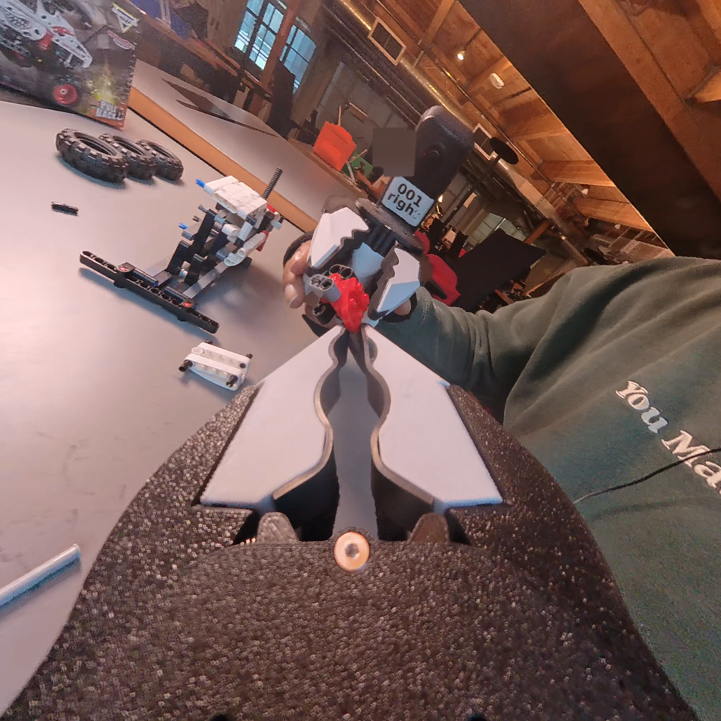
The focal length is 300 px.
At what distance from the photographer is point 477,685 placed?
3.9 cm

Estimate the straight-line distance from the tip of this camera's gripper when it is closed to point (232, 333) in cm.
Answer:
16.7

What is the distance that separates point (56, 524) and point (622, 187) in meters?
5.324

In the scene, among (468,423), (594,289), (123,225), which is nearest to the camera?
(468,423)

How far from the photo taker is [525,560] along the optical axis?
0.179 ft

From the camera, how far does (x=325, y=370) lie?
0.103 meters

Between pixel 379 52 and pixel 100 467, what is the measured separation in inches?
271.86

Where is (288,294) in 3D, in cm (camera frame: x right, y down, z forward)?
(-5.0, -4.6, 21.2)

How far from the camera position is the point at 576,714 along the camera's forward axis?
37 millimetres

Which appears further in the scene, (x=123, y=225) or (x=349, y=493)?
(x=123, y=225)

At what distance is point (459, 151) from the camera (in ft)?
0.738

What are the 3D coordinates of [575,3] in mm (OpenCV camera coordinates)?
(1910, -3181, 2693)

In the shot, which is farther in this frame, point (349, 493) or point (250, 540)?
point (349, 493)

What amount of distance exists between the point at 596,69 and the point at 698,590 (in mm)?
4625

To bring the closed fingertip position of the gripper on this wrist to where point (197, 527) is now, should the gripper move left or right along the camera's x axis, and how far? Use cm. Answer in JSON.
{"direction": "left", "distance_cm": 3.2}

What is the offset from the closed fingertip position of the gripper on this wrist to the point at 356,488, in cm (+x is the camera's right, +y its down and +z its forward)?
(-0.3, 11.2, 7.9)

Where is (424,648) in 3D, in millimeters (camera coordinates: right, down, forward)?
(9, 40, 42)

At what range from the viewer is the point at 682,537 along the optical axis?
17.0cm

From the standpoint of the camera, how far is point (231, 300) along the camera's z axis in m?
0.307

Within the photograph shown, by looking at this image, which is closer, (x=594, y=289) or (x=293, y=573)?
(x=293, y=573)

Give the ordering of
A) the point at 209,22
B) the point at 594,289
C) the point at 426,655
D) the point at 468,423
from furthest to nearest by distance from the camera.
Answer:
the point at 209,22 → the point at 594,289 → the point at 468,423 → the point at 426,655

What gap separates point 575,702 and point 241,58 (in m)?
5.712

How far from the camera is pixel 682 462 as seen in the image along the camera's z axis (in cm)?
18.9

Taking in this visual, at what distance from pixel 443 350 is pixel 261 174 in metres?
0.539

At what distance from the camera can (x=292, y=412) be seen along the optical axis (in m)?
0.086

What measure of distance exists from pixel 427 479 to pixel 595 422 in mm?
236

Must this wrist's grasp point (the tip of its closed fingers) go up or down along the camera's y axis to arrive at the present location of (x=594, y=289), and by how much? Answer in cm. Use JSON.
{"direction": "up", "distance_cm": 6.3}
